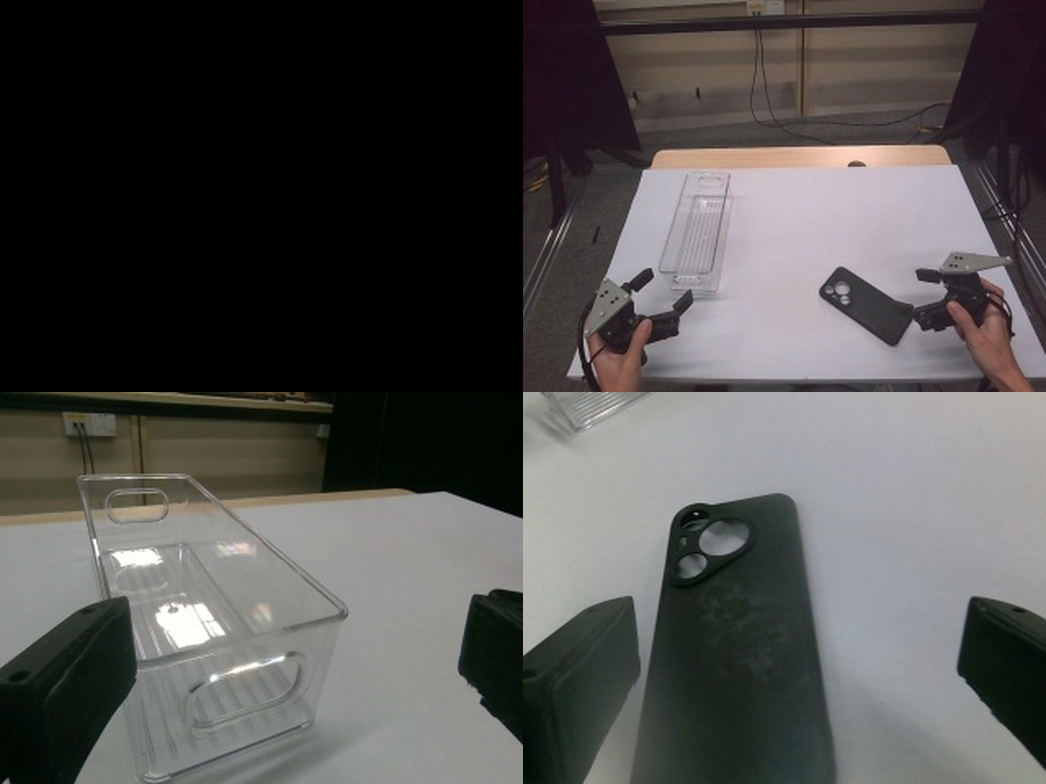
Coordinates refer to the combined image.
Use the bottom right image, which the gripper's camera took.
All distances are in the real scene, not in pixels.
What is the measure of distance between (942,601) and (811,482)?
115mm

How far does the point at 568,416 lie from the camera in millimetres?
317

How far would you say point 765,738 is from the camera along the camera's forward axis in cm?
13.6

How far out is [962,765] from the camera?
13.1 centimetres

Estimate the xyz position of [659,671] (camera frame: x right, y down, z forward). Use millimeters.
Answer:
(-57, 39, 160)

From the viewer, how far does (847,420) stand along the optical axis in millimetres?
272

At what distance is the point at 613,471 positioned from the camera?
282mm

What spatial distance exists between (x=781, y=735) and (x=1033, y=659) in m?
0.091

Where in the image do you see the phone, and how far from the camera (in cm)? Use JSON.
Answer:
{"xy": [739, 652], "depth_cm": 15.9}

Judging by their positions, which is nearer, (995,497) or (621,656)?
(621,656)

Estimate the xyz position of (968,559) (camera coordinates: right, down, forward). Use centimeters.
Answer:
(9.2, -1.4, 18.3)

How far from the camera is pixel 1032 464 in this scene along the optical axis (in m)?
0.215

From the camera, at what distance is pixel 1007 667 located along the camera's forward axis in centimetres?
8.2

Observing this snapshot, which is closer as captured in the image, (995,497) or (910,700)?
(910,700)

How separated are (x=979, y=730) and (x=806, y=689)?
66 mm

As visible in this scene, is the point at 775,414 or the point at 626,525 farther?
the point at 775,414

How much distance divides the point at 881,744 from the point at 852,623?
5.5cm

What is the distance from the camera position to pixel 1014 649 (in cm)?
7.9
